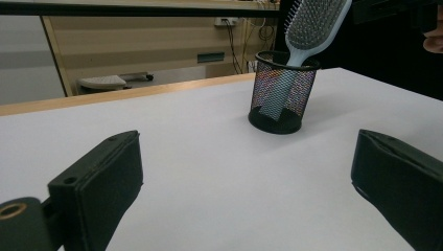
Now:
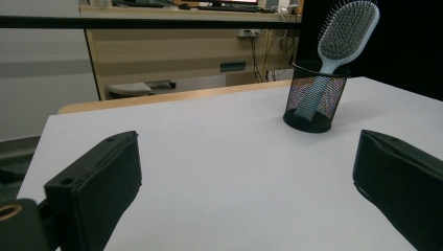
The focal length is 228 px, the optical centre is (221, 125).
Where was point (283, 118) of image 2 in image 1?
[248, 118]
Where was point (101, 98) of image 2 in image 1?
[68, 94]
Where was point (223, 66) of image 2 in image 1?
[200, 57]
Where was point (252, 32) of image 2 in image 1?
[229, 21]
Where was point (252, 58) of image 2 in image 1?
[230, 48]
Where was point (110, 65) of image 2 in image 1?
[75, 57]
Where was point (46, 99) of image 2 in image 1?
[1, 96]
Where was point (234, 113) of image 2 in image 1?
[193, 112]
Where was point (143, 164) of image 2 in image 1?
hidden
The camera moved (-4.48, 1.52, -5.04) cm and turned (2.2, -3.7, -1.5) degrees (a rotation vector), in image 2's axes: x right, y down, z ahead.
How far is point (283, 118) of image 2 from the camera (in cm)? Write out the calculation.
Match in image 1: (248, 118)
Lens distortion: small
Without the rotation = (248, 118) rotated by (-2.2, 3.7, 1.5) degrees = (263, 128)
Parallax in x = 263 - 283 = -20 px
Pixels from centre = 263 - 221 = 42 px
Depth = (focal length * move right - pixels from centre * move ahead) / parallax = (228 * (-4.48) - 42 * (-5.04)) / (-20) = (-1021.44 - (-211.68)) / (-20) = -809.76 / (-20) = 40.5 cm
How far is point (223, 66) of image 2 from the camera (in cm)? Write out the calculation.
Match in image 1: (200, 57)
Lens distortion: small
Without the rotation = (200, 57) rotated by (-2.2, 3.7, 1.5) degrees = (217, 66)
Parallax in x = 217 - 223 = -6 px, too small to triangulate
Depth ≈ 162.6 cm
